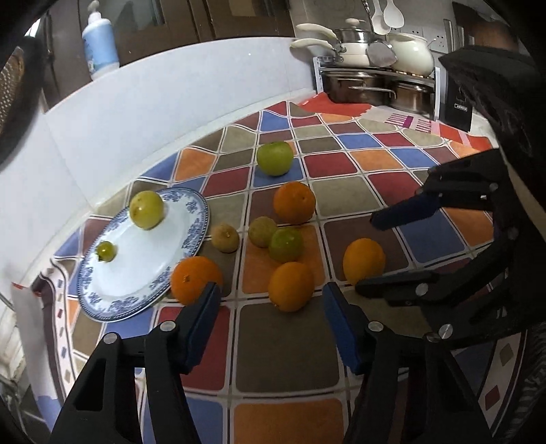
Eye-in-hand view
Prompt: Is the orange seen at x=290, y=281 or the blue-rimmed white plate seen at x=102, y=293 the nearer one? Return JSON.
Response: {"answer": "orange"}

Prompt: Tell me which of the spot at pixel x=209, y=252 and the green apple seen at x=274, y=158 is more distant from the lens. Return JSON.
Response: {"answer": "green apple seen at x=274, y=158"}

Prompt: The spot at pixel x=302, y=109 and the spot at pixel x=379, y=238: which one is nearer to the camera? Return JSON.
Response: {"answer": "spot at pixel x=379, y=238"}

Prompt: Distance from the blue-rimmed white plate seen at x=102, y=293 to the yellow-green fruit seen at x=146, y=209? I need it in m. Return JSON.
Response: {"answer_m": 0.118}

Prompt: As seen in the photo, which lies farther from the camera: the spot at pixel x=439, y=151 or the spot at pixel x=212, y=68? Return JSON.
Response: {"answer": "spot at pixel x=212, y=68"}

